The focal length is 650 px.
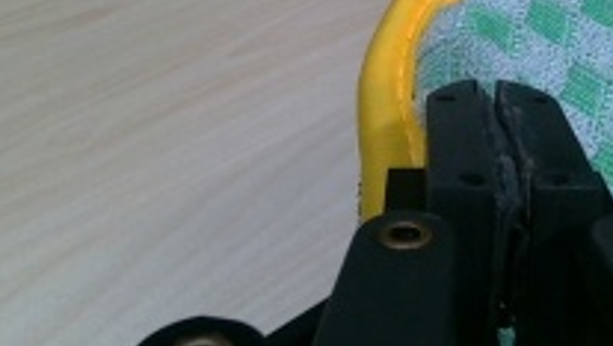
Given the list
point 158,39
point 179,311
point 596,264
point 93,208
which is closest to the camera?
point 596,264

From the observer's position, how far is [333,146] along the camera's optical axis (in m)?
0.288

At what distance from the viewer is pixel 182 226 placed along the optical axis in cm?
27.2

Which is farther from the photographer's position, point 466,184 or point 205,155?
point 205,155

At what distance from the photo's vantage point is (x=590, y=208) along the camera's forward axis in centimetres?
7.6

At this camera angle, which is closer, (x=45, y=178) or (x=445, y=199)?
(x=445, y=199)

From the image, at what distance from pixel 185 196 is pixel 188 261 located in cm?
2.8

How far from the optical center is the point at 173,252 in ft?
0.876

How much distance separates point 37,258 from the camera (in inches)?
10.59

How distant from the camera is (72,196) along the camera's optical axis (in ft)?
0.924

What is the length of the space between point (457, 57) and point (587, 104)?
0.033m

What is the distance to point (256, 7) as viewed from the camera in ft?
1.083

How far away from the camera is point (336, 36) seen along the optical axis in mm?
319

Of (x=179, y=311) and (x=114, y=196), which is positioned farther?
(x=114, y=196)

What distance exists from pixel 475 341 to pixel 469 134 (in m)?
0.029

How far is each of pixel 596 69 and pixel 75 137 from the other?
0.226m

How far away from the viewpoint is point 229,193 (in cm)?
27.9

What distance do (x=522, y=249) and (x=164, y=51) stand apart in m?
0.264

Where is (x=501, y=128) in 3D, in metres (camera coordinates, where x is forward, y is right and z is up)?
(0.101, 0.032, 0.007)

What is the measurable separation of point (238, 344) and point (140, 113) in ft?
0.812

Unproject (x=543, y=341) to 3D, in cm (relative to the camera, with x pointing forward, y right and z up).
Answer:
(8.1, 3.0, -2.2)

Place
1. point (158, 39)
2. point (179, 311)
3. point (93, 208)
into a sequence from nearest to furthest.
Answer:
point (179, 311), point (93, 208), point (158, 39)

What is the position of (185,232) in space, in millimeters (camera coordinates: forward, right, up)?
(271, -46, -22)
